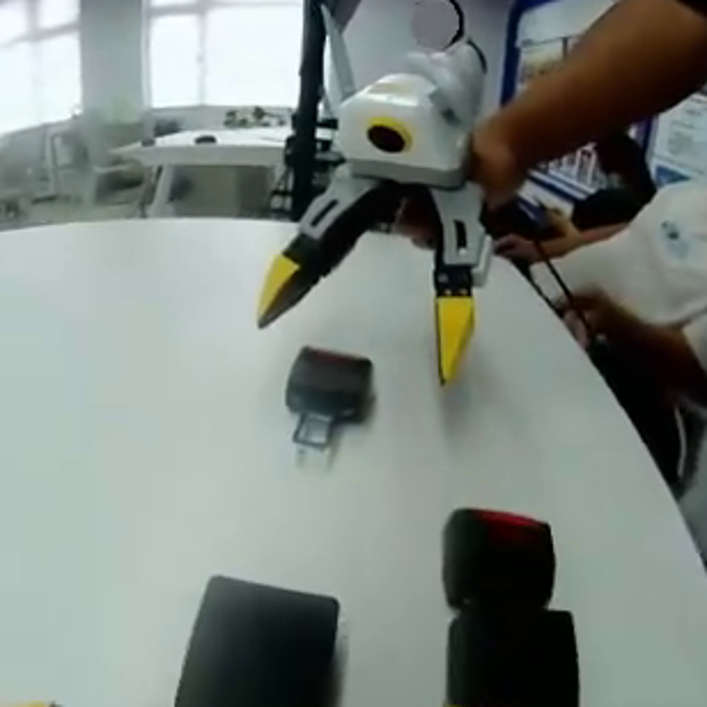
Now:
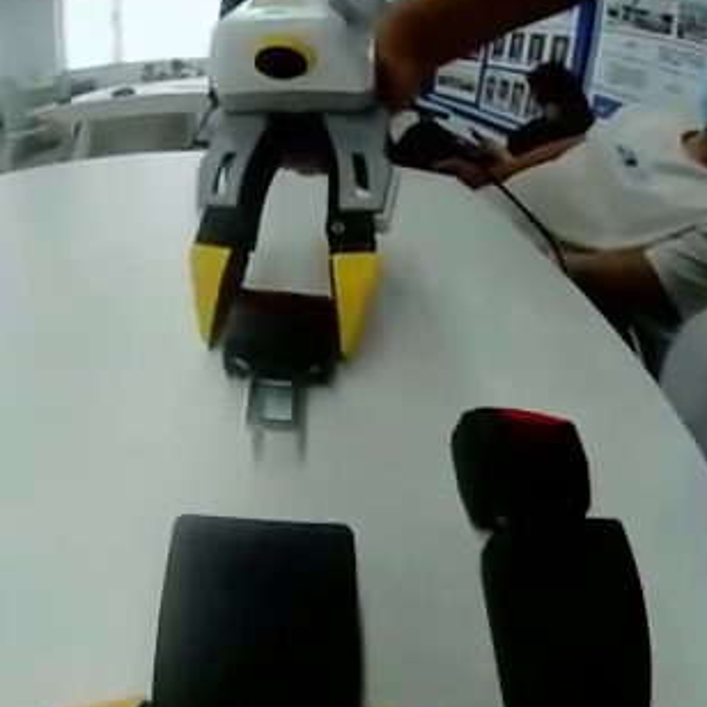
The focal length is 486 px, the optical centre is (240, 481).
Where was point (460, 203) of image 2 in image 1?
[506, 282]
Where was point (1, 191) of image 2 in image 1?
[88, 237]
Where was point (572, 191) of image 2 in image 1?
[619, 267]
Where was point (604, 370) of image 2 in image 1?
[615, 464]
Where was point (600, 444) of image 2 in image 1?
[592, 537]
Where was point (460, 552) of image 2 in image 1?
[435, 624]
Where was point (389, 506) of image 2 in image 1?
[381, 580]
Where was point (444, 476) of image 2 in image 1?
[434, 554]
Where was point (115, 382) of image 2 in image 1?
[172, 450]
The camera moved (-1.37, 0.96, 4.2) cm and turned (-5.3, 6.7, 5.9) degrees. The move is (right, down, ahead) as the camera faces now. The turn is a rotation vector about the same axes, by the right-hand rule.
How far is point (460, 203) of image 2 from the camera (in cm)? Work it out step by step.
Same point in image 1: (506, 282)
Lens distortion: too large to triangulate
Depth ≈ 44.6 cm
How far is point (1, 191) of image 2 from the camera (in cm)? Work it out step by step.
Same point in image 1: (88, 237)
Lens distortion: too large to triangulate
Depth ≈ 46.8 cm
